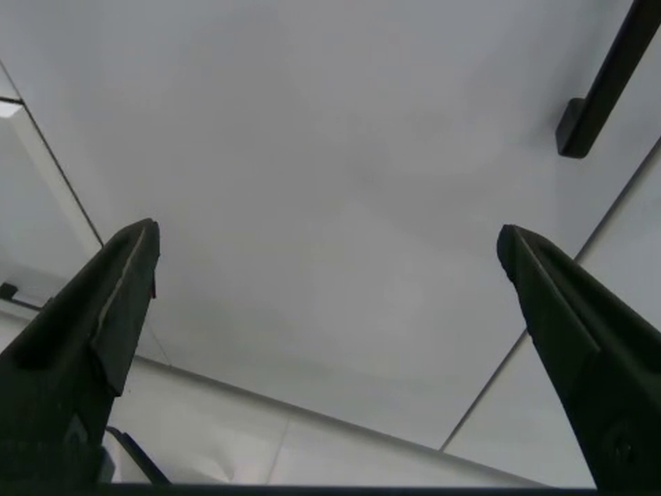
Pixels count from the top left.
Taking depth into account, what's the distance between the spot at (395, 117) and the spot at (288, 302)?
23.9 centimetres
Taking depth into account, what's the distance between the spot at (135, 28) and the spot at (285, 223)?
17.3 centimetres
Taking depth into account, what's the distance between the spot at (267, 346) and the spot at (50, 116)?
32.7 centimetres
